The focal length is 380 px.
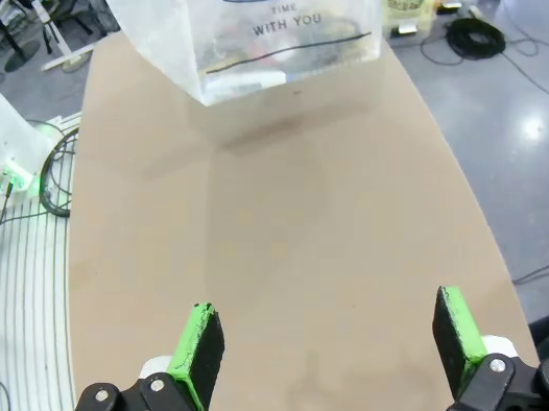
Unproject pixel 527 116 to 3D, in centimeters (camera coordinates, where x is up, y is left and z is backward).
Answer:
(41.7, -114.4, -140.6)

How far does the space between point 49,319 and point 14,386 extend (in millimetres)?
179

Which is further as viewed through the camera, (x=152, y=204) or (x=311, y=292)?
(x=152, y=204)

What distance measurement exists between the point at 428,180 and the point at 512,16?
2.051 metres

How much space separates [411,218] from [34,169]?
81.5cm

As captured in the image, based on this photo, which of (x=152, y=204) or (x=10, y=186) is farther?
(x=10, y=186)

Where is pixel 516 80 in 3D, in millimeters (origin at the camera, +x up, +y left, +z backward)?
(623, -1174, -1505)

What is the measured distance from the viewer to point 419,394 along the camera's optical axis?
1.214 feet

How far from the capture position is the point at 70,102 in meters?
1.845

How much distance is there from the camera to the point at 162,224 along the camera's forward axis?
20.38 inches

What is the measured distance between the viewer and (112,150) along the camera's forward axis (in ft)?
1.963

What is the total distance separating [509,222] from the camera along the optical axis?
1.214 metres

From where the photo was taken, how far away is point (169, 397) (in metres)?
0.081

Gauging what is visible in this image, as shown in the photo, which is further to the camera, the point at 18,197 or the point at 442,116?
the point at 442,116

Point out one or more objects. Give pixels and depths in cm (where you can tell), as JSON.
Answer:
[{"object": "bare brown tabletop", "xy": [297, 239], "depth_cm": 48.0}, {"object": "bag", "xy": [257, 21]}]

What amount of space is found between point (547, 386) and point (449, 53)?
1939 mm

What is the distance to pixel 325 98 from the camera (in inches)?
23.02

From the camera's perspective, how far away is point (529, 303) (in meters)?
1.072
